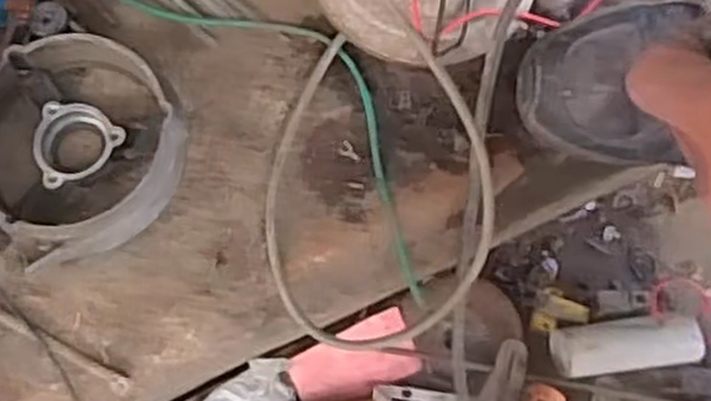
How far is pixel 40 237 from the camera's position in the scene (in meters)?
0.450

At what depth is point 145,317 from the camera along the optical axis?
1.599 ft

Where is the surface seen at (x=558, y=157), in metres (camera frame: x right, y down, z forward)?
(0.129, -0.030, 0.584)

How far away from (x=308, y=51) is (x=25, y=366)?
25.8 cm

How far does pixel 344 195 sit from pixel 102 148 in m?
0.154

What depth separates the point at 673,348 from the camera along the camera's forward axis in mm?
671

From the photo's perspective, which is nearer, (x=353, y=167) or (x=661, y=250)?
(x=353, y=167)

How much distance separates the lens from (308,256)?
0.526 m

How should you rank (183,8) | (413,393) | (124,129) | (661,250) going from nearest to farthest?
(124,129) → (183,8) → (413,393) → (661,250)

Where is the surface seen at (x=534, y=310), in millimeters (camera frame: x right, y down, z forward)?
(130, 80, 683)

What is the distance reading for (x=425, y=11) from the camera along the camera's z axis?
0.540 meters

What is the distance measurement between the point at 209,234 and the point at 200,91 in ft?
0.296

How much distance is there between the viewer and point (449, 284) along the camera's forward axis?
0.643 metres

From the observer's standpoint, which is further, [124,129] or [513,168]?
[513,168]

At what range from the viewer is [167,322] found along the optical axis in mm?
488

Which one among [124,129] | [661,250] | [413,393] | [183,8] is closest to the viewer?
[124,129]

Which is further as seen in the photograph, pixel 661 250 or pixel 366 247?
pixel 661 250

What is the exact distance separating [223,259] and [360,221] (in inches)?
3.53

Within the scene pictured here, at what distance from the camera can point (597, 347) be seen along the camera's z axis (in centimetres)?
65.9

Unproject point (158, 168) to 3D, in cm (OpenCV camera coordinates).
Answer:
(-11.1, -1.8, 46.2)

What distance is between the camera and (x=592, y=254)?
2.332 ft

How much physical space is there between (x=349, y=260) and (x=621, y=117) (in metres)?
0.182

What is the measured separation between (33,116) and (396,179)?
23.1cm
